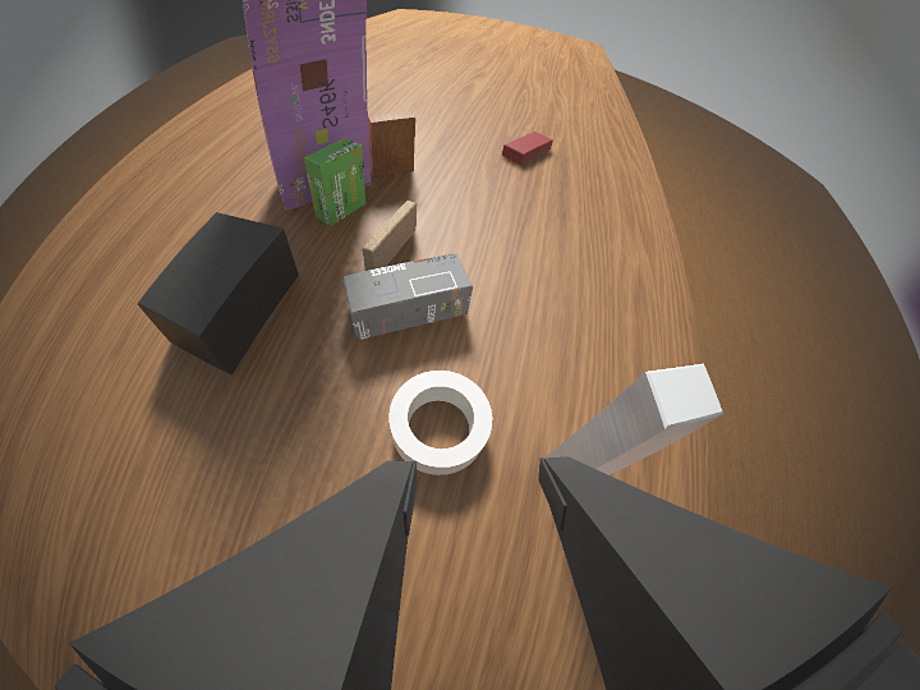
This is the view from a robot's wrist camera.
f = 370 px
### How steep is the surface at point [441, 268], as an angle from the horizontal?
0 degrees

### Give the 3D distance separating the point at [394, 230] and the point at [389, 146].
0.104 m

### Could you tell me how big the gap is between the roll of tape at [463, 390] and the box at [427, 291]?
0.040 m

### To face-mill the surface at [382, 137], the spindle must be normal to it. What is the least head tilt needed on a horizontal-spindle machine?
0 degrees

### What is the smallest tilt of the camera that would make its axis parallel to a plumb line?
32 degrees

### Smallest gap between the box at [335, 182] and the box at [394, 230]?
0.045 m

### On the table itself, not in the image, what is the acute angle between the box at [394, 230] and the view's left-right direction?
66 degrees

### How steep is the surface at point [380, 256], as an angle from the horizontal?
90 degrees

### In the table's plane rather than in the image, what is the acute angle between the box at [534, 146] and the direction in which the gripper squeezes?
49 degrees

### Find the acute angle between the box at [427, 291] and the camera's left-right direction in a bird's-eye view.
20 degrees

